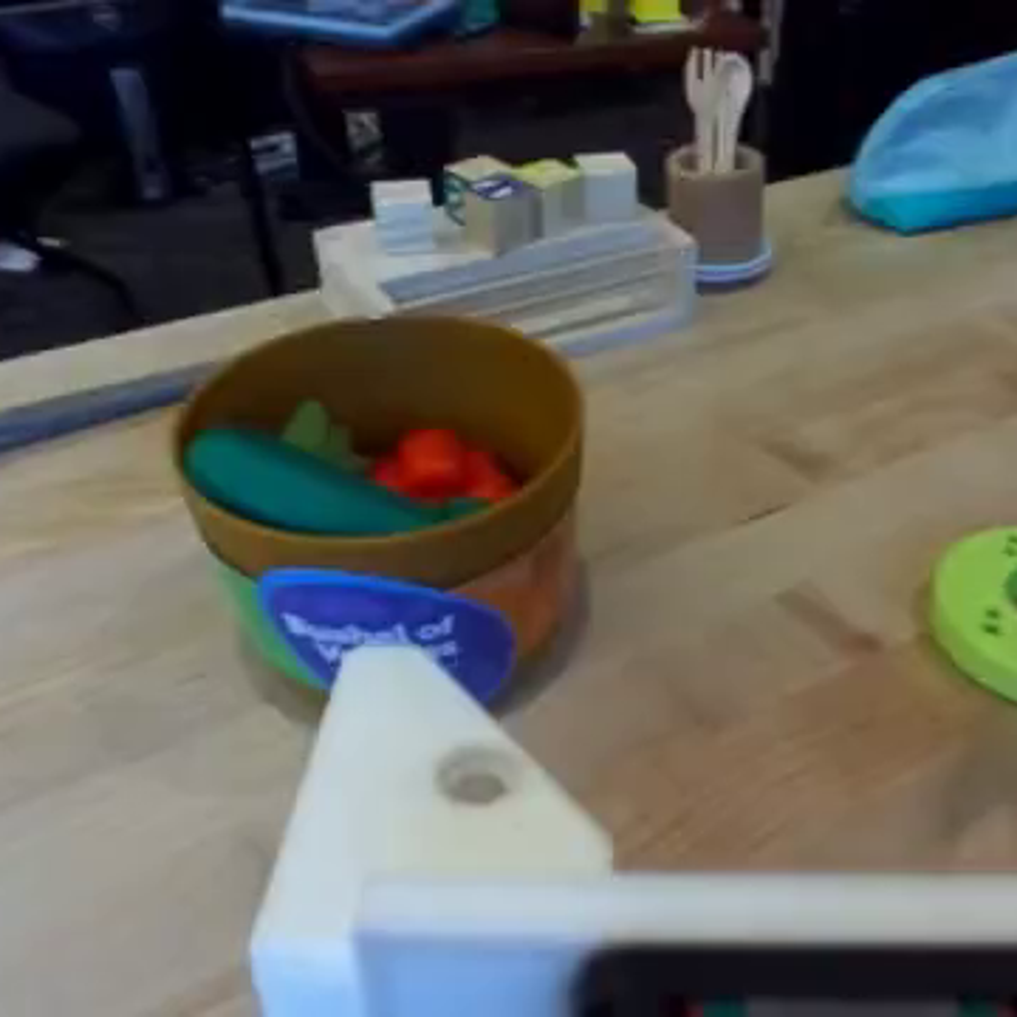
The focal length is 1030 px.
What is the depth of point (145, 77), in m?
2.770
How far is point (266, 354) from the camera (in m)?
0.379
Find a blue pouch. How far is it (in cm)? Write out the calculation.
Pixel: (992, 142)
Opposite edges: (973, 65), (1007, 214)
Apparent span = √((1007 - 973)² + (214 - 65)²) = 153 px
Real span ≈ 10.1 cm
Depth = focal length · real span / apparent span = 1030 · 10.1 / 153 = 68.0 cm
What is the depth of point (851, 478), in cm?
48.3
